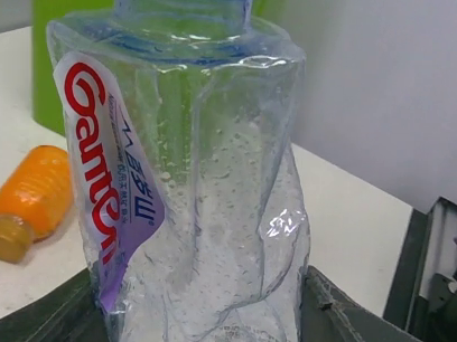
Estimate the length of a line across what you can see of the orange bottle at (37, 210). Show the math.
Physical size ≈ 6.1 cm
Opposite edges: (4, 184), (57, 226)
Size in the image = √((57 − 4)² + (226 − 184)²) = 68 px
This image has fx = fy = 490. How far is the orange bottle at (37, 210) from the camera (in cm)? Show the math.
Depth = focal length × physical size / size in the image = 490 × 6.1 / 68 = 44.0 cm
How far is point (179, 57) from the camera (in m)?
0.087
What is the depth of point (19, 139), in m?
0.589
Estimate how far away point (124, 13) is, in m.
0.091
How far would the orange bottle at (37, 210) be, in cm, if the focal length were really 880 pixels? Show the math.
Depth = focal length × physical size / size in the image = 880 × 6.1 / 68 = 78.9 cm
